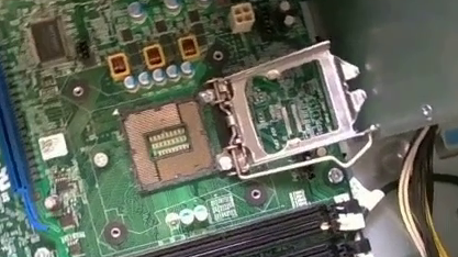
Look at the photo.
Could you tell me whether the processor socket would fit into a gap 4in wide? yes
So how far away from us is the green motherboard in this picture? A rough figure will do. 9in
